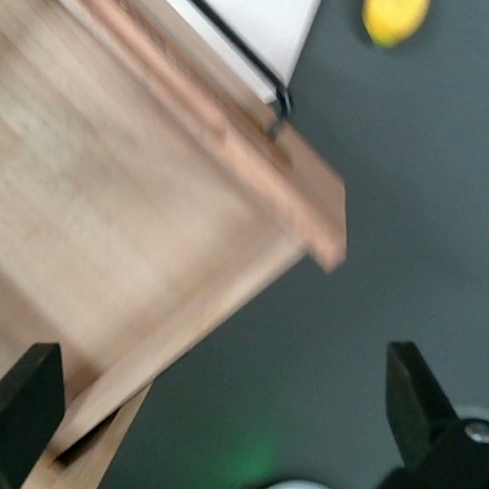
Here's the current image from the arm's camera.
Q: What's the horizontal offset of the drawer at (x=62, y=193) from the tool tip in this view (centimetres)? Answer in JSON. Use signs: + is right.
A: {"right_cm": -13.3}
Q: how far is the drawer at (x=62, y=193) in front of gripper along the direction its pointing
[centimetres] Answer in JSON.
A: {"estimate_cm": 25.2}
